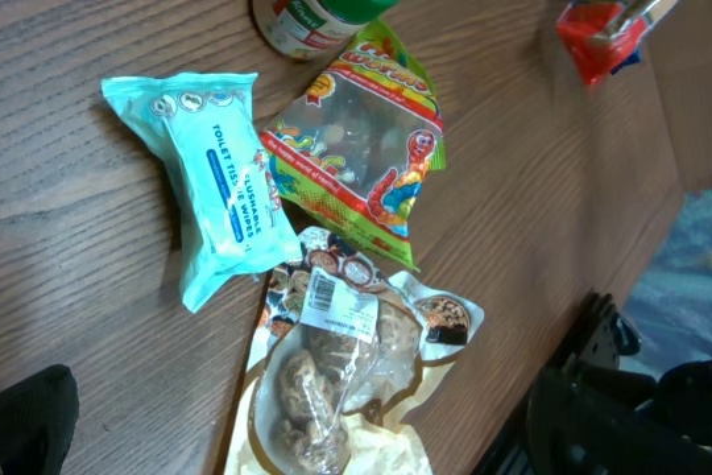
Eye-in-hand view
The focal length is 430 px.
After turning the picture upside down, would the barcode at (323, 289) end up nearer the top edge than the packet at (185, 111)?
Yes
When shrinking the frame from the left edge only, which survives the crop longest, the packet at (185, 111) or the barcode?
The barcode
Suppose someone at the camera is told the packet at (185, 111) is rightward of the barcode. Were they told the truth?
No
